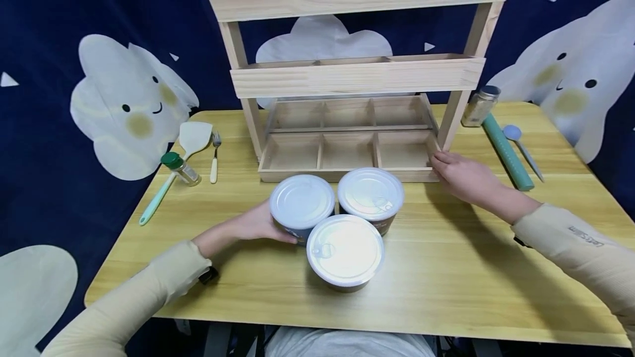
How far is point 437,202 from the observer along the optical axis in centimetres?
48.2

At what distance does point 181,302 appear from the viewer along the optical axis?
40.0 cm

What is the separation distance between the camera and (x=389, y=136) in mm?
571

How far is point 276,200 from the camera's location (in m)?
0.369

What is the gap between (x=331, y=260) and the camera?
312 mm

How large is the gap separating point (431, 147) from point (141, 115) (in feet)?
2.286

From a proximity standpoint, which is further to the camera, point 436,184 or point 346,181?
point 436,184

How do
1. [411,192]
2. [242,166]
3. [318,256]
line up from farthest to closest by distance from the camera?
1. [242,166]
2. [411,192]
3. [318,256]

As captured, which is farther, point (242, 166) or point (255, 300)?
point (242, 166)

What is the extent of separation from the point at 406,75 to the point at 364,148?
9.35 inches

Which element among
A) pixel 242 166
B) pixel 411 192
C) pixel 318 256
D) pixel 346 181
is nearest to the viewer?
pixel 318 256

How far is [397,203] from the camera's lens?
0.354m

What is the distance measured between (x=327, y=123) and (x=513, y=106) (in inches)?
20.67

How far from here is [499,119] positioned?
23.58 inches

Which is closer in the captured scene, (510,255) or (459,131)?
(510,255)

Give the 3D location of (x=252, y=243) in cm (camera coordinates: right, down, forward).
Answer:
(-13.0, 13.9, 45.0)

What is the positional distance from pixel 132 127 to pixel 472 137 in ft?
2.677

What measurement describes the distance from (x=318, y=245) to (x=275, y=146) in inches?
14.14

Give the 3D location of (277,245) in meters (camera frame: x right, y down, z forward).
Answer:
(-0.080, 0.144, 0.445)

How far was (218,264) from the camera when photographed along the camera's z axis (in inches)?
17.31

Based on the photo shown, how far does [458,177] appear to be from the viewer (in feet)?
1.281

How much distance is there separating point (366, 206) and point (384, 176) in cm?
6.3

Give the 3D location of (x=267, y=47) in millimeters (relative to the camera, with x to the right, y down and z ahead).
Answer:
(-129, -360, 576)
